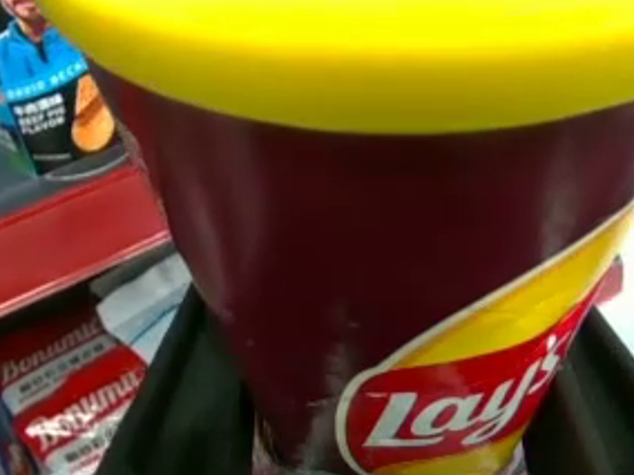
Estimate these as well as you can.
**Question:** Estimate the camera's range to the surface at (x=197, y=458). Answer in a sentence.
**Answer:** The surface at (x=197, y=458) sits about 0.079 m away.

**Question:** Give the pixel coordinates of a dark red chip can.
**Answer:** (x=438, y=297)

